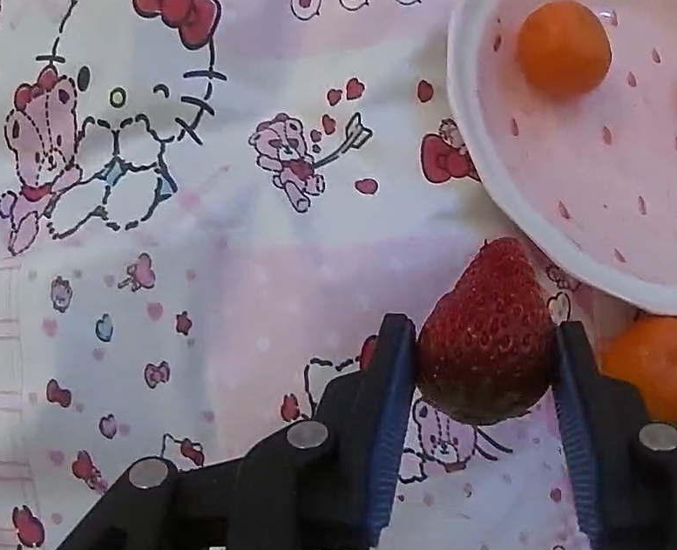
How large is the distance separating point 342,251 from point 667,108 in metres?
0.179

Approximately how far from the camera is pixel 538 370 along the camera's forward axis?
0.107 m

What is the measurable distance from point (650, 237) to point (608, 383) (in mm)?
145

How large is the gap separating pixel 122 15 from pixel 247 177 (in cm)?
9.4

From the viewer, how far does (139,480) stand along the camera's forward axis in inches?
3.04

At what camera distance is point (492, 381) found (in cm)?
10.6

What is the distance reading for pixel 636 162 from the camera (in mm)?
213

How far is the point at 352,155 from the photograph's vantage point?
20.5 centimetres

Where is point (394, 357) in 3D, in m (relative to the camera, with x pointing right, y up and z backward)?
(0.011, -0.016, -0.105)

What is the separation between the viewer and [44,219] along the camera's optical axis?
0.600ft

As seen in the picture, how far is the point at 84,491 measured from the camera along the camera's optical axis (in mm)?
157

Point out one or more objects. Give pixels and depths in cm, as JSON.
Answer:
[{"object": "pink plate", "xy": [470, 128], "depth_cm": 18.8}, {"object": "pink cartoon-cat sheet", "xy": [147, 128], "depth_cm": 20.2}, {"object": "large strawberry", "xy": [487, 329], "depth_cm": 10.6}]

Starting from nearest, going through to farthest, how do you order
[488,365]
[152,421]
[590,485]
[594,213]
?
1. [590,485]
2. [488,365]
3. [152,421]
4. [594,213]

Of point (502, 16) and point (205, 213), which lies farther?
point (502, 16)

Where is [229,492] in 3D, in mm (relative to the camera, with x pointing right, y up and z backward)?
(-18, -33, -78)

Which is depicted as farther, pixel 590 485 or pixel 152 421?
pixel 152 421

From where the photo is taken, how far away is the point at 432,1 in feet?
0.697

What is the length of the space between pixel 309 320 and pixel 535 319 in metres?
0.085
